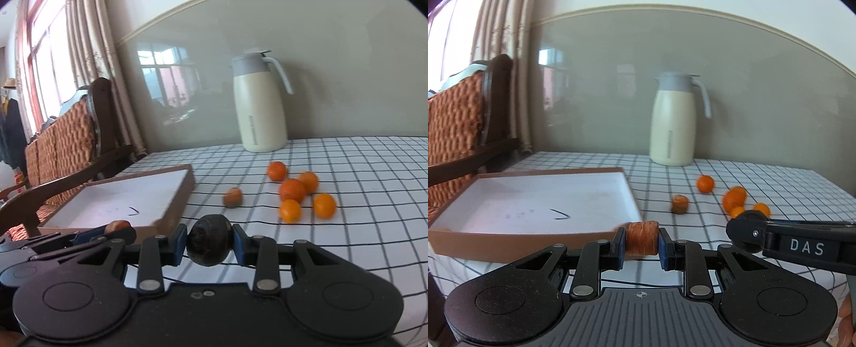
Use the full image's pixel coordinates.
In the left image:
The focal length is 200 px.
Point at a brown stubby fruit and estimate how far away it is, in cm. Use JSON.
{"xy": [233, 198], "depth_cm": 31.9}
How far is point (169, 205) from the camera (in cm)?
28.8
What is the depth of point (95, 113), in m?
0.685
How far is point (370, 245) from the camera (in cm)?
17.1
